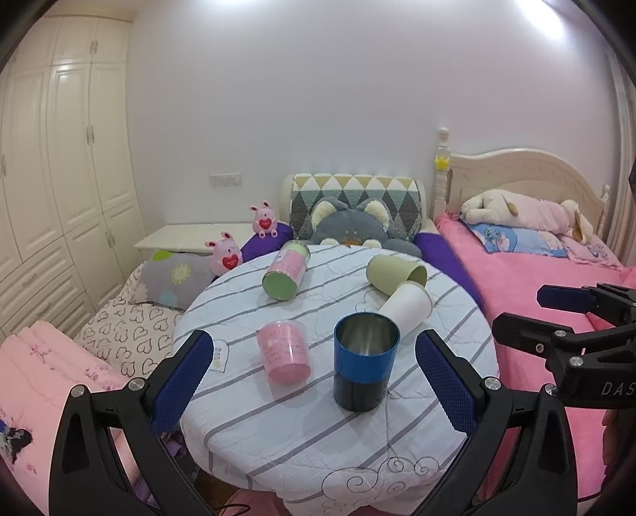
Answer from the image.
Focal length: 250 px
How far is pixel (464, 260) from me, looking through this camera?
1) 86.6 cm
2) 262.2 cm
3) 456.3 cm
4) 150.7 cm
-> 1
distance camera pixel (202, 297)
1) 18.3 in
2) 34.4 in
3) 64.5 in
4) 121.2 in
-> 1
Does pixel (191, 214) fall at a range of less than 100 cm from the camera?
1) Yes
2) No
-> 2
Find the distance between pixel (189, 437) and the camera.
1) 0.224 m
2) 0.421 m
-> 1
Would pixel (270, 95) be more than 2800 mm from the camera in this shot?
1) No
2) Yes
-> 1
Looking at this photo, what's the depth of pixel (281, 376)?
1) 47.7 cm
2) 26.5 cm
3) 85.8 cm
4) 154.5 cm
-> 2
